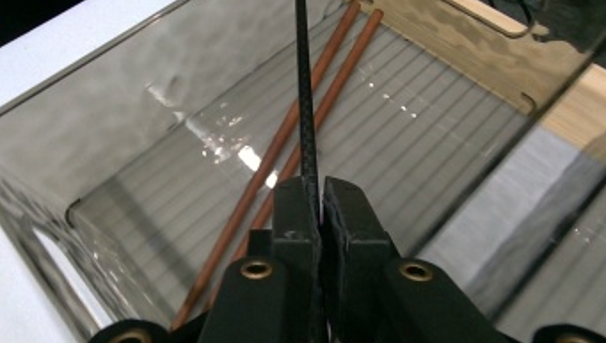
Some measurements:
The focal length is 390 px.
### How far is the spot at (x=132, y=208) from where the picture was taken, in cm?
20.9 cm.

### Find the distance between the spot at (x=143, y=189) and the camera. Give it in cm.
21.4 cm.

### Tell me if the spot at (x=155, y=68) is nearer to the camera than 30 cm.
Yes.

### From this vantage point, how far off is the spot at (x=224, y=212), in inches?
8.2 in.

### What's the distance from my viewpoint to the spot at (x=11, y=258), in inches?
7.6 in.

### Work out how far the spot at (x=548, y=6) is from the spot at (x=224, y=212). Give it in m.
0.201 m.

